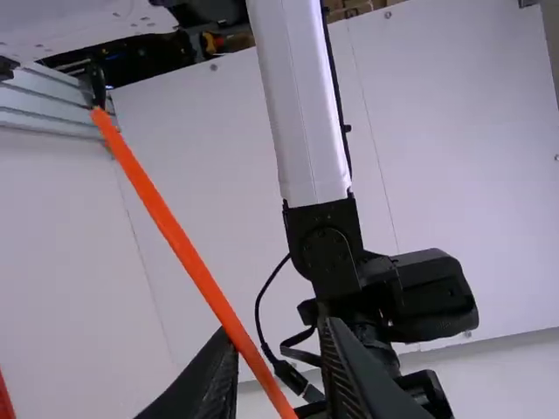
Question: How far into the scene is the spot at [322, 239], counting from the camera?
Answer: Estimated at 256 mm.

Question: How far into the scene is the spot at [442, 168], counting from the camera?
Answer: Estimated at 747 mm.

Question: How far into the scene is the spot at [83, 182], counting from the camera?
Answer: Estimated at 696 mm.

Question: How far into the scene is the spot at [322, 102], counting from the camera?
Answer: Estimated at 253 mm.

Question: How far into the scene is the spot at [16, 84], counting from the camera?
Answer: Estimated at 541 mm.

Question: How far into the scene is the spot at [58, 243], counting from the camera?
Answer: Estimated at 595 mm.

